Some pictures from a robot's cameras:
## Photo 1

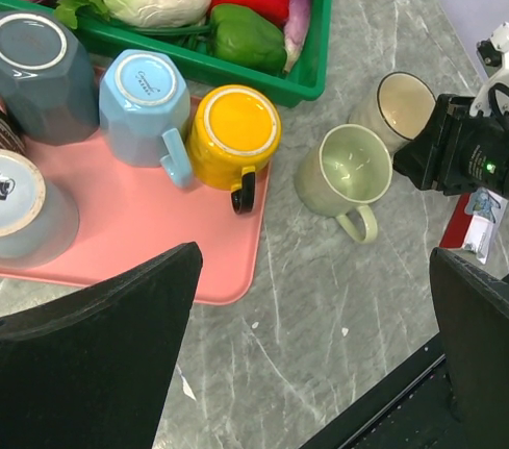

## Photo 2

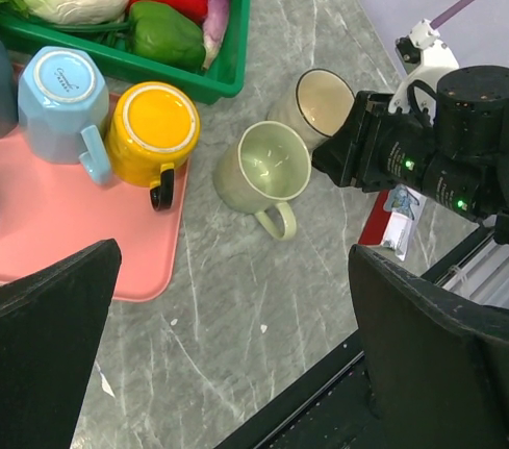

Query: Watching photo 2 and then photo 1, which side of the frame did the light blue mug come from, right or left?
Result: left
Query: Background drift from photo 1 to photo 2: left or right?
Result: left
